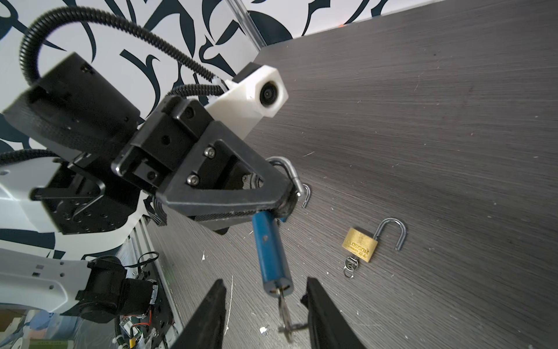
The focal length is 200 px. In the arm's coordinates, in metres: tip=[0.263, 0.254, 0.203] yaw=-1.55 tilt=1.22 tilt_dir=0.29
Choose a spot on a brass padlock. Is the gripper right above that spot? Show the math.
Brass padlock: at (359, 244)
Where the gripper would land: (264, 288)
Offset right in the image: about 0.017 m
Offset up in the image: about 0.068 m
Image right, in the arm's axes = (cos(yaw), sin(yaw)) = (cos(-1.55), sin(-1.55)) = (0.021, -1.000)
Image up, in the arm's axes = (-sin(yaw), cos(yaw)) = (1.000, 0.021)
Move = offset right * image right + offset up * image up = 0.017 * (0.021, -1.000) + 0.068 * (1.000, 0.021) = (0.068, -0.016) m
New position = tip + move = (0.263, 0.254) + (0.068, -0.016) = (0.331, 0.238) m
Distance to move = sqrt(0.068^2 + (-0.016)^2) = 0.070 m
Lined up (within 0.02 m)? 0.070 >= 0.02, so no
